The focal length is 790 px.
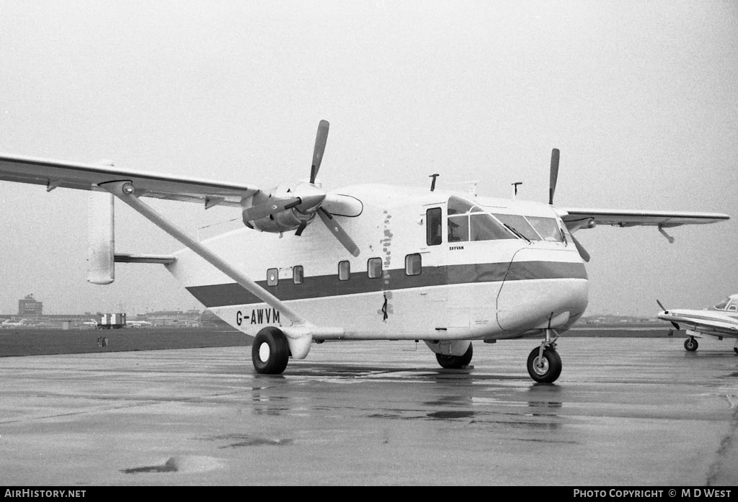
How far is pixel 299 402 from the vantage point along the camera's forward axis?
38.0ft

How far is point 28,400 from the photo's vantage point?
39.5 ft

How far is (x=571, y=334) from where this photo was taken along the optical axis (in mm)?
69250

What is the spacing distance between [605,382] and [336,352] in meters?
16.8

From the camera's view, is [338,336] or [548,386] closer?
[548,386]

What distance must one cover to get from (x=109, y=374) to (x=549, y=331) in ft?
32.5

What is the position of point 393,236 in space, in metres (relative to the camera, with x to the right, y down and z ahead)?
(0.52, -0.31, 17.08)

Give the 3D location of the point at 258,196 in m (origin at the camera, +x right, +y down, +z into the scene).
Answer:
(-2.52, -1.23, 18.08)

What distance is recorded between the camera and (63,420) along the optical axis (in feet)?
31.4

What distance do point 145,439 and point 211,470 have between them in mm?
1951

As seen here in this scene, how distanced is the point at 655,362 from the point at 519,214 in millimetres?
10018

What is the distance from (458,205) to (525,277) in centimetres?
215

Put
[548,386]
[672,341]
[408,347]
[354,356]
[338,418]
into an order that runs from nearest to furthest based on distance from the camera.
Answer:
[338,418] < [548,386] < [354,356] < [408,347] < [672,341]

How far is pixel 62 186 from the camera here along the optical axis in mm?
17141

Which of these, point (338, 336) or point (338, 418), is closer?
point (338, 418)

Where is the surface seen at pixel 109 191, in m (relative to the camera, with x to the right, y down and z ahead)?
(-5.45, -1.26, 16.69)

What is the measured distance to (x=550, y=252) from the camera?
1512 centimetres

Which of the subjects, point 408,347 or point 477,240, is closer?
point 477,240

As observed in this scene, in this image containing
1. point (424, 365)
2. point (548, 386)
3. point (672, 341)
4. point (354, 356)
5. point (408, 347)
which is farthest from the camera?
point (672, 341)

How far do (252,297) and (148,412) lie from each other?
987 centimetres

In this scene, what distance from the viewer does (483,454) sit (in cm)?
704

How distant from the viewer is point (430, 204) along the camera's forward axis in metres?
16.4

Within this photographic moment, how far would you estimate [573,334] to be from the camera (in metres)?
69.5
